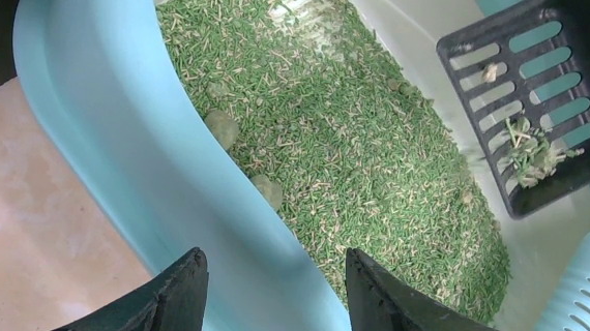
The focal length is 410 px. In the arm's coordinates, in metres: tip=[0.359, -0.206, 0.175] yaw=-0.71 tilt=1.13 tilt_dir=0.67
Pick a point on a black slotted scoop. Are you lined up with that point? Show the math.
Black slotted scoop: at (523, 67)
Spot straight below the gripper: (275, 259)
Offset right in the image ≈ 0.137 m
Offset up in the image ≈ 0.105 m
Image right, in the arm's axes = (cos(yaw), sin(yaw)) = (cos(-0.71), sin(-0.71)) = (0.758, -0.652)
Image up, in the arm's axes = (-sin(yaw), cos(yaw)) = (0.652, 0.758)
Move = offset right · image right + offset up · image up = 0.137 · (0.758, -0.652) + 0.105 · (0.652, 0.758) = (0.172, -0.010) m
Goal = tip + move = (0.359, -0.206) + (0.172, -0.010) = (0.531, -0.216) m
Length of the move = √(0.172² + (-0.010)²) = 0.172 m
Lined up (within 0.02 m)? 0.172 ≥ 0.02, so no
